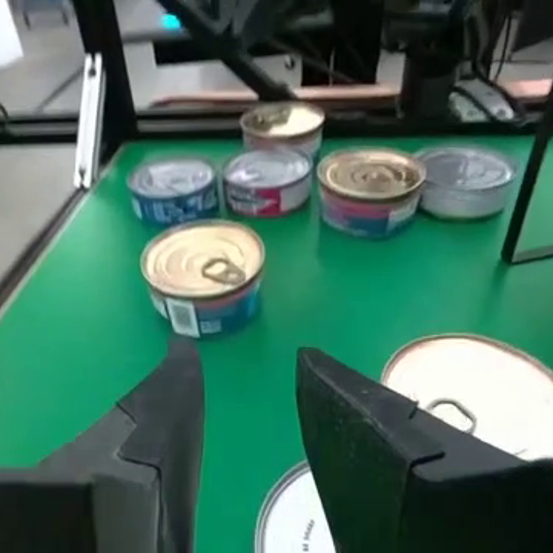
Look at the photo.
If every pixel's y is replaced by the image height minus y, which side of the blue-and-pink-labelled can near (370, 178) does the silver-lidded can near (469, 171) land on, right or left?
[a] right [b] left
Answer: a
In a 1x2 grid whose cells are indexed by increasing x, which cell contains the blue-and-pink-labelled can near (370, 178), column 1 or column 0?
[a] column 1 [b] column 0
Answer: a
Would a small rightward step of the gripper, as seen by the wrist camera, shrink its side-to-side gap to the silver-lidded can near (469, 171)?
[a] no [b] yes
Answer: b
